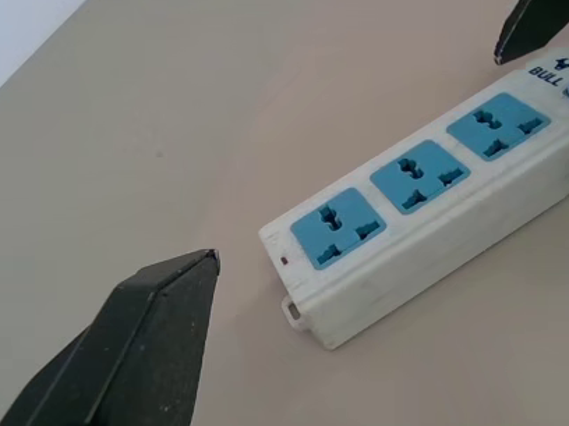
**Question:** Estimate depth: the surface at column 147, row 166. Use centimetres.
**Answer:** It's 40.0 centimetres away.

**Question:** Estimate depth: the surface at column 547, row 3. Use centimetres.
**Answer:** It's 24.2 centimetres away.

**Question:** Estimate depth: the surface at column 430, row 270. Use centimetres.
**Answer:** It's 22.1 centimetres away.

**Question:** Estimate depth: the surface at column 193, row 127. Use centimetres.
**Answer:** It's 41.3 centimetres away.

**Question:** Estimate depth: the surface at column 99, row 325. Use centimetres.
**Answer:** It's 7.2 centimetres away.

